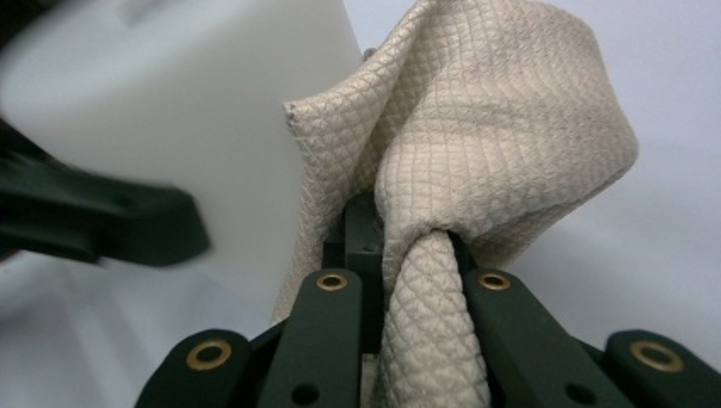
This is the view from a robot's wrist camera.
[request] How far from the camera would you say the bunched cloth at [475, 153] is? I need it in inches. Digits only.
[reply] 3.4
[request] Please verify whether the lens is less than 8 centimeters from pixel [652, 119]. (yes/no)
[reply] No
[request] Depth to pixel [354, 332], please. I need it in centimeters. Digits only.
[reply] 6.1
